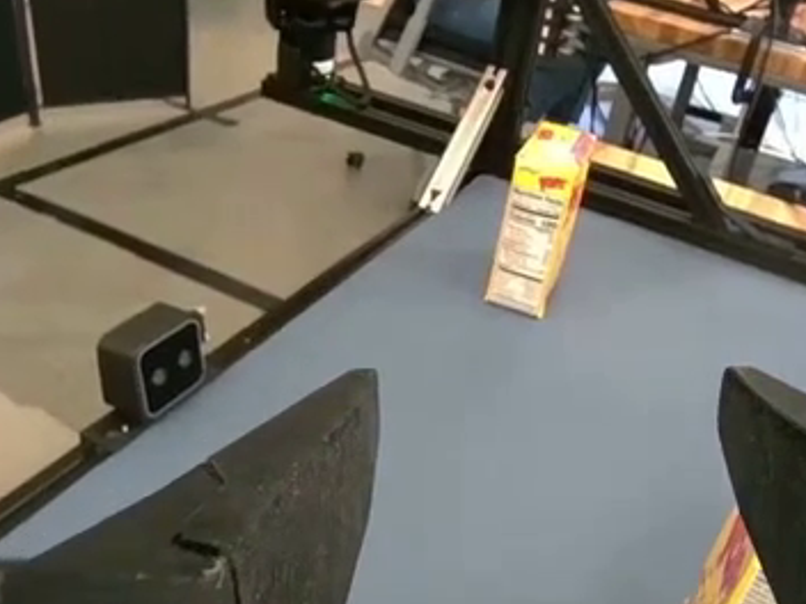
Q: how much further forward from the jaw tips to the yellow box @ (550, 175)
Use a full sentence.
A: In the pointing direction, the distance still to close between the jaws and the yellow box @ (550, 175) is 15.1 in.
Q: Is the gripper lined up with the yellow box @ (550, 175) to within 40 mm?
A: Nope.
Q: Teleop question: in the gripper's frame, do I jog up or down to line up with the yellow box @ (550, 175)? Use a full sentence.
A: In gripper coordinates, pointing straight at the yellow box @ (550, 175) requires the gripper to move down.
